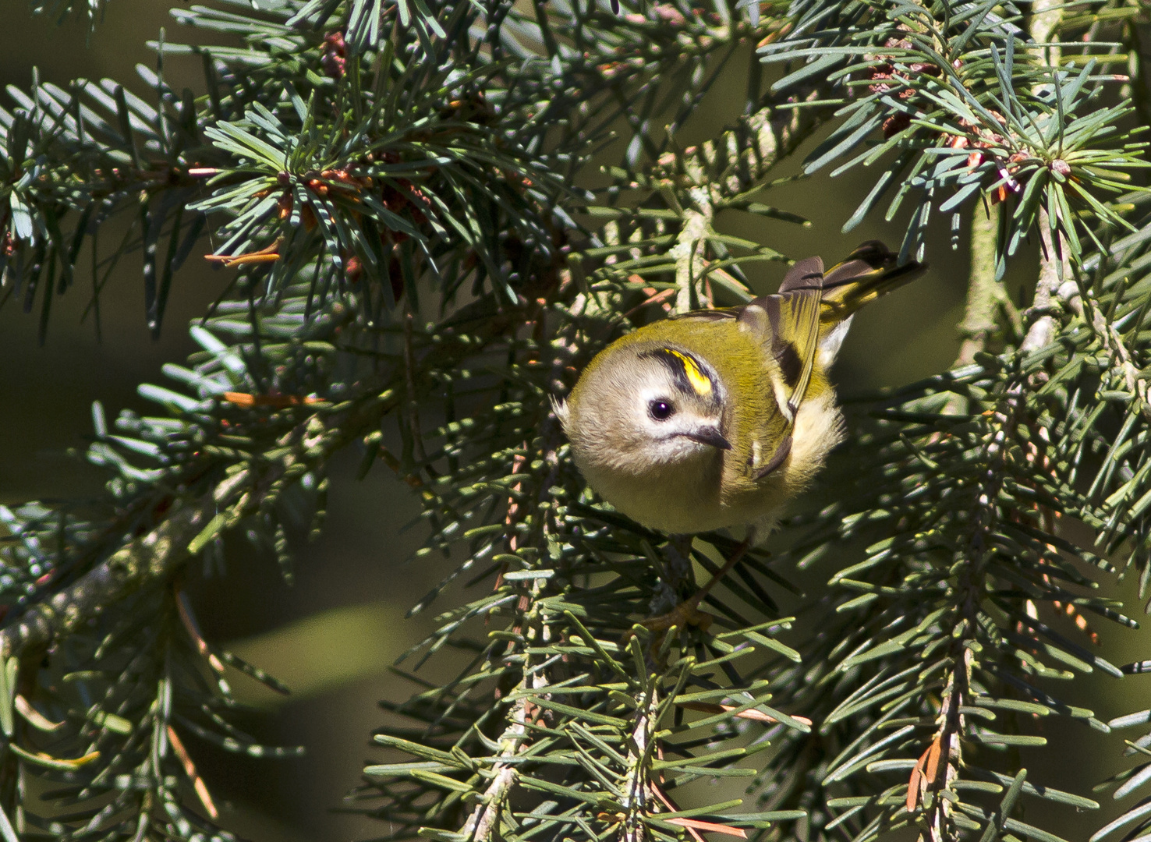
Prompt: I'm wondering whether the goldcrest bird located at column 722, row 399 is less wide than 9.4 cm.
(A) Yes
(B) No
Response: A

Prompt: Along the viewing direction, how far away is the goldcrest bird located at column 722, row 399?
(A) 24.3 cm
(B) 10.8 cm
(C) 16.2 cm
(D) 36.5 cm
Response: A

